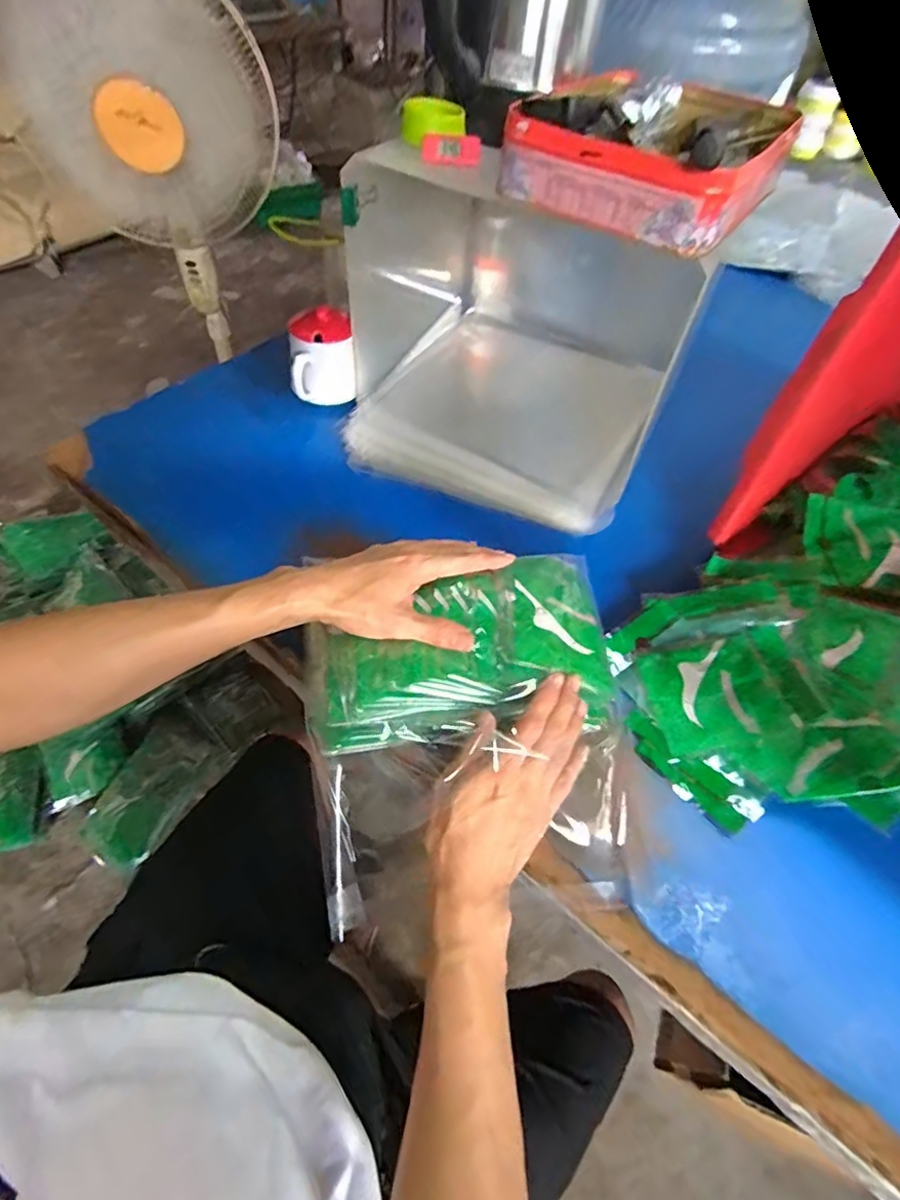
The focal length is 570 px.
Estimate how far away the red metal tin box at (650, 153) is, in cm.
49.5
